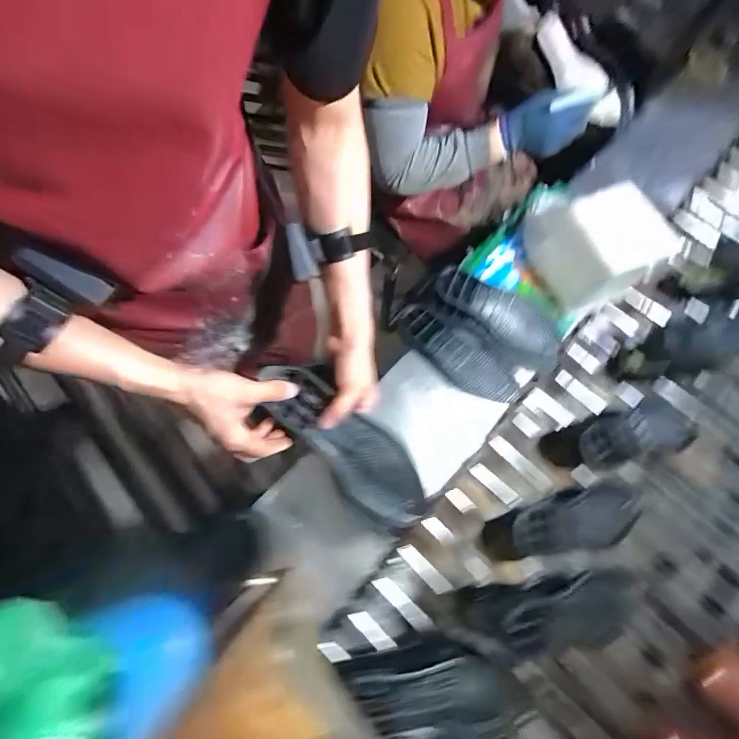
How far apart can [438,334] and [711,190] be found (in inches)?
37.20

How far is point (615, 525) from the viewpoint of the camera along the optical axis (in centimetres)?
65.8

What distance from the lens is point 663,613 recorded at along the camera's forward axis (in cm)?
77.0

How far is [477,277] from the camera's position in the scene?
818 millimetres

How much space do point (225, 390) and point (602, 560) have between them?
73.6 centimetres

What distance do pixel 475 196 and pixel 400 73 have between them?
17.87 inches

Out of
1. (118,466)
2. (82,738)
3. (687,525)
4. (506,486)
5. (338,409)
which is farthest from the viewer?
(118,466)

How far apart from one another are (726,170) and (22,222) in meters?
1.553

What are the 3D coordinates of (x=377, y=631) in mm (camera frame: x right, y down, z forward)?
(12, 464, 654)

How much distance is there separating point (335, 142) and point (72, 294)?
30.5cm

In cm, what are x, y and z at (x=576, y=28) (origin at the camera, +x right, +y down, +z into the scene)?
(39.5, -65.3, 70.4)

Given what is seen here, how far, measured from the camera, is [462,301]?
2.527ft

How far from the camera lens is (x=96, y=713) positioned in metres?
0.170

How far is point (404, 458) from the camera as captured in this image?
54.2cm

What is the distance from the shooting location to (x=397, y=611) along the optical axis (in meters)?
0.664

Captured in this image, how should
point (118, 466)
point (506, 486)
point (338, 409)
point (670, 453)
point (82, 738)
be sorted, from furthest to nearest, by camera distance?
point (118, 466) > point (670, 453) > point (506, 486) > point (338, 409) > point (82, 738)

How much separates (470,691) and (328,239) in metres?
0.691

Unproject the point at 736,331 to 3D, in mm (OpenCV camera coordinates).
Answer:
(810, -84, 825)

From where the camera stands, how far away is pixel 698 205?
1041mm

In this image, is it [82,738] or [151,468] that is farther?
[151,468]

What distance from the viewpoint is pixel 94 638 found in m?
0.185

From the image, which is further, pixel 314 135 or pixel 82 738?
pixel 314 135

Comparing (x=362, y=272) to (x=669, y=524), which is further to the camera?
(x=669, y=524)
